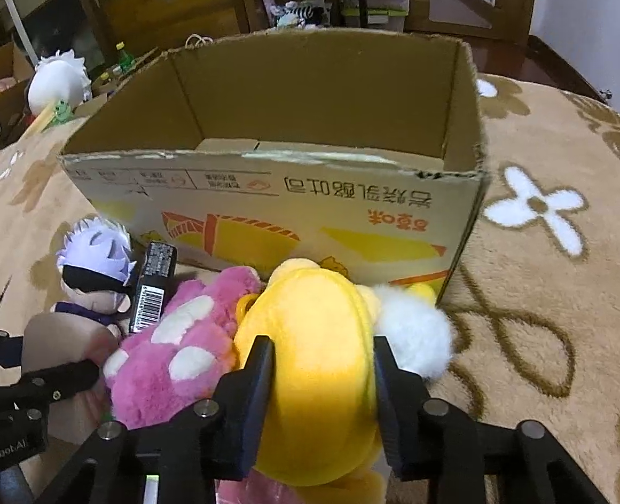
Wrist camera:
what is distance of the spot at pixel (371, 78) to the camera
211 millimetres
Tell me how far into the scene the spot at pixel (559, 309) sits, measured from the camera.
164 millimetres
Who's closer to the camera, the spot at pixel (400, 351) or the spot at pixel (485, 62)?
The spot at pixel (400, 351)
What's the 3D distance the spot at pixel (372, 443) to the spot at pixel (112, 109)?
263 millimetres
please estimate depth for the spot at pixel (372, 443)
94 millimetres
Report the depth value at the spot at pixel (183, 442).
61 millimetres
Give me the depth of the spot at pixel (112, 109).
200 millimetres
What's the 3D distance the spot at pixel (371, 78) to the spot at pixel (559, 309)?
203 millimetres
